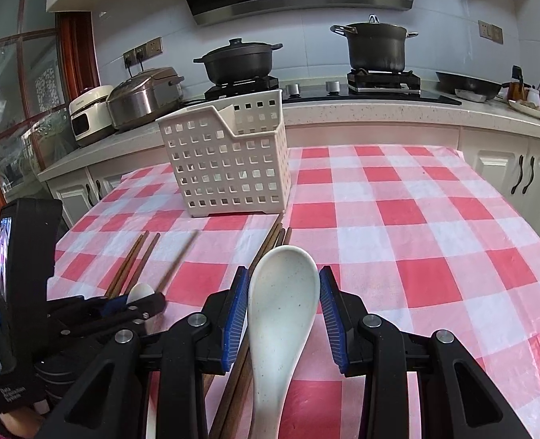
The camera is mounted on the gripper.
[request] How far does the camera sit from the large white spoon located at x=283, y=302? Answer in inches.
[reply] It's roughly 4.8 in from the lens.
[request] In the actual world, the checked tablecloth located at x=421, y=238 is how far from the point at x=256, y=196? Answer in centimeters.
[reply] 20.2 cm
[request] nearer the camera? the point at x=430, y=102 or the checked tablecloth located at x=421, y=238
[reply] The checked tablecloth located at x=421, y=238 is in front.
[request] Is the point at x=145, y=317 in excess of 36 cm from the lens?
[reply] no
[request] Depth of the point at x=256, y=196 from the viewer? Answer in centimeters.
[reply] Maybe 30.7 cm.
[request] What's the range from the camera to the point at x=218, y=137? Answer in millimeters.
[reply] I'd say 268 mm.
